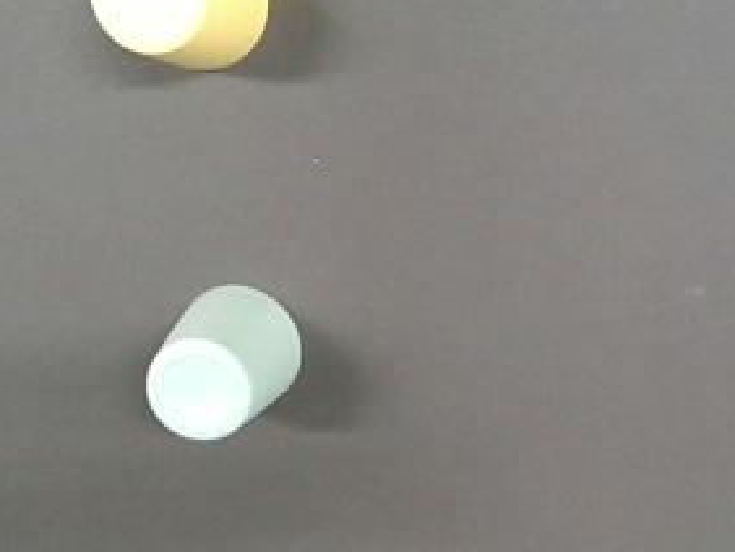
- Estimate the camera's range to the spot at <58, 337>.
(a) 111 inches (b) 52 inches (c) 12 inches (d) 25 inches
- d
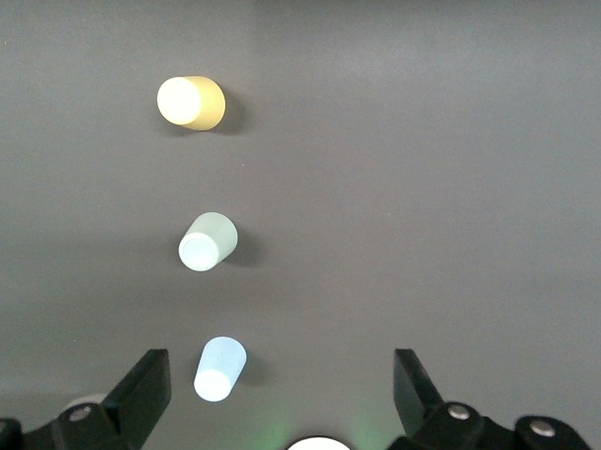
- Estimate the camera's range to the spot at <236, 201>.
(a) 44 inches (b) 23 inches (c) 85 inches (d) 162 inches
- b
